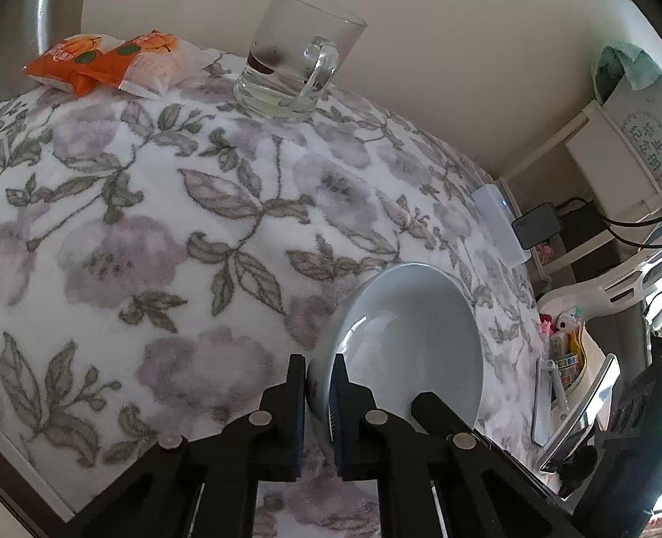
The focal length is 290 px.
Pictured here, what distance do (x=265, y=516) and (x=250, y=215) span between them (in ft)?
0.584

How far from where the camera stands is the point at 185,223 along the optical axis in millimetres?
153

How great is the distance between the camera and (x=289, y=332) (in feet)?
0.517

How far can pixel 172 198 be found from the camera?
155mm

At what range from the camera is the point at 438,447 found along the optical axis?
0.069 m

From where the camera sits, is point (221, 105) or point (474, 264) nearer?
point (221, 105)

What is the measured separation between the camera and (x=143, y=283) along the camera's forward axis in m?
0.128

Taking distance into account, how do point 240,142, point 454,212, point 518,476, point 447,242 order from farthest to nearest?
point 454,212 > point 447,242 > point 240,142 > point 518,476

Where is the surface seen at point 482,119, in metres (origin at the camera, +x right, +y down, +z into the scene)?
(0.256, -0.252, 0.386)

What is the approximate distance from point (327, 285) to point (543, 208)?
30.0cm

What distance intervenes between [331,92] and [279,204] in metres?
0.208

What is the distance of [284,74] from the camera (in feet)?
0.653

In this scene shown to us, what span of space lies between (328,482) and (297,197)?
186 mm

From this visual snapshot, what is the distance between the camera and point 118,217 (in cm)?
13.3

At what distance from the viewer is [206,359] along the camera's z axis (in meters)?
0.129

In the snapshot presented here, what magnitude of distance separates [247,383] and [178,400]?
3.7cm

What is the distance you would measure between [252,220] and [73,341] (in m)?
0.129

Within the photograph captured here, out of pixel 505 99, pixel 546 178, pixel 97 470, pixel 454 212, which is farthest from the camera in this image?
pixel 546 178

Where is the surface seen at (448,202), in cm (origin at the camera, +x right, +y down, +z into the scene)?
(13.9, -7.9, 31.2)

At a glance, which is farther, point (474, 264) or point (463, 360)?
point (474, 264)

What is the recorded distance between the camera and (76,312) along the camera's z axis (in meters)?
0.103

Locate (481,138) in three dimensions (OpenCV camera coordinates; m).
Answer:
(0.265, -0.231, 0.417)
